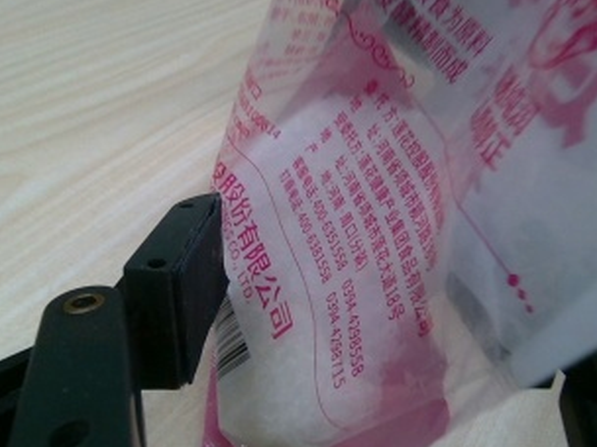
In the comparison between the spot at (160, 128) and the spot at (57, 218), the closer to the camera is the spot at (57, 218).
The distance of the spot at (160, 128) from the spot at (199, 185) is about 4.0cm.
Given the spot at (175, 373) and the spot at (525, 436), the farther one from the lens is the spot at (525, 436).
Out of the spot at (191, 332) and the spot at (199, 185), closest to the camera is the spot at (191, 332).
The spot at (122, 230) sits 16.4cm from the camera.
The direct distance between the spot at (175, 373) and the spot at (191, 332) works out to 0.8cm.
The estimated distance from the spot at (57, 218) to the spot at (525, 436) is 18.8cm.
